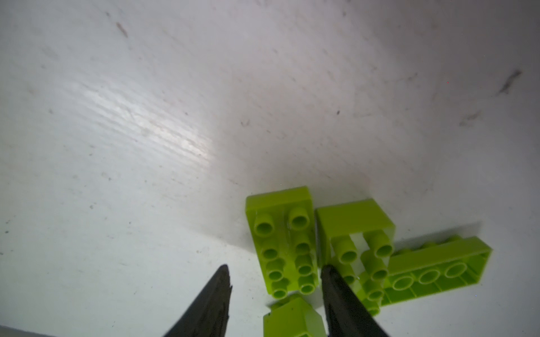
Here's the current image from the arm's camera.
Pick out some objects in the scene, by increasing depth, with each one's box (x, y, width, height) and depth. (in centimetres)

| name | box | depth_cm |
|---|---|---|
| green toy building block | [316, 199, 79, 116] | 8.7 |
| green toy building block | [246, 186, 73, 113] | 9.1 |
| green toy building block | [381, 235, 111, 71] | 11.0 |
| green toy building block | [263, 294, 64, 43] | 12.3 |

